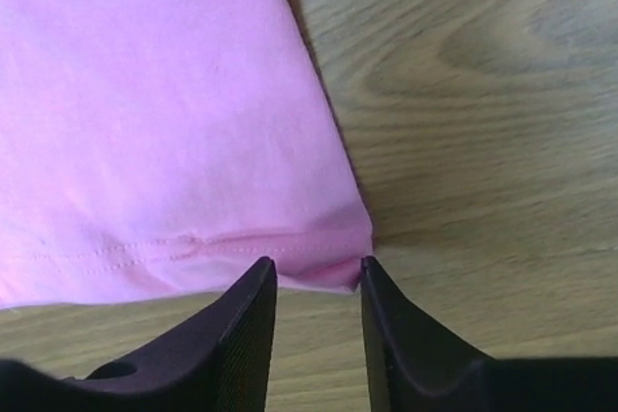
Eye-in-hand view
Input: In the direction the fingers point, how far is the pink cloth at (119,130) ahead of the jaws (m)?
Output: 0.037 m or so.
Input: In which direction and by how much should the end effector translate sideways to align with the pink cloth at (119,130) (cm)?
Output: 5.9 cm to the left.
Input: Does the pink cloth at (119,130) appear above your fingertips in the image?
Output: Yes.
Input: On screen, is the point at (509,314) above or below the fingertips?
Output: In the picture, the point at (509,314) is below the fingertips.
